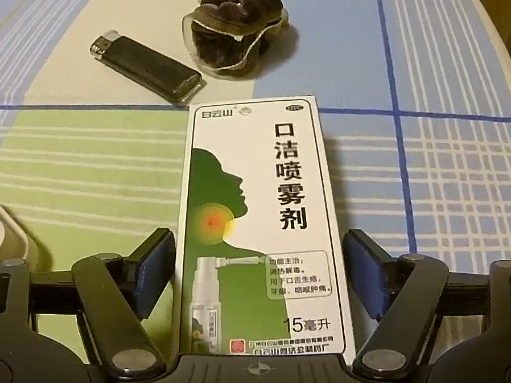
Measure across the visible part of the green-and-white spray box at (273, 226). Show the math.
True size ≈ 4.9 cm
Edge pixels: (178, 229), (336, 225)
Apparent size = √((336 − 178)² + (229 − 225)²) = 158 px
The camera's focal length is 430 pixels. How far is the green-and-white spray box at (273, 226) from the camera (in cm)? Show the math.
Depth = focal length × true size ÷ apparent size = 430 × 4.9 ÷ 158 = 13.3 cm
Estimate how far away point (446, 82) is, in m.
0.225
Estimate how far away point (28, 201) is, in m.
0.192
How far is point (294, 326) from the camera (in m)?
0.107
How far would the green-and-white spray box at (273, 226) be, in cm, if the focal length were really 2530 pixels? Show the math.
Depth = focal length × true size ÷ apparent size = 2530 × 4.9 ÷ 158 = 78.5 cm
